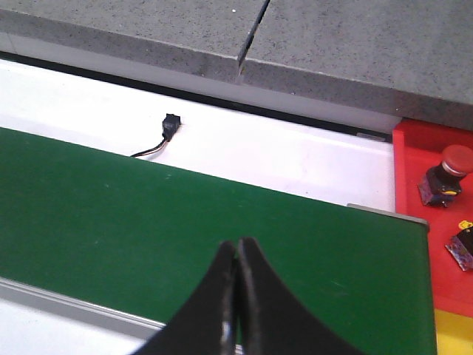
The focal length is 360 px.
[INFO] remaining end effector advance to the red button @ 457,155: 10.9 in
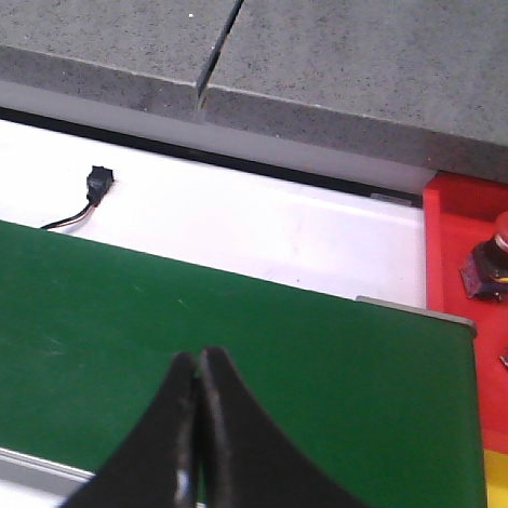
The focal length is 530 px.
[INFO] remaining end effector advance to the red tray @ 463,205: 14.8 in
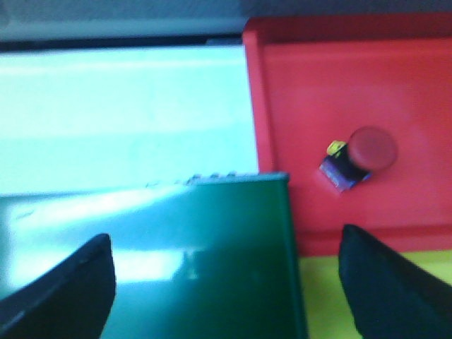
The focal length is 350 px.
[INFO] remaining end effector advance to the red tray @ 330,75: 11.3 in
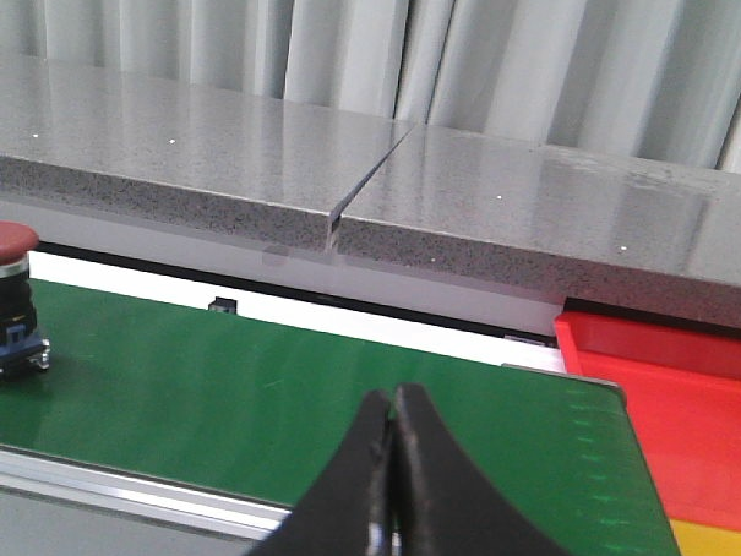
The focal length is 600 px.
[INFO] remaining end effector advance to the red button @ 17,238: 6.5 in
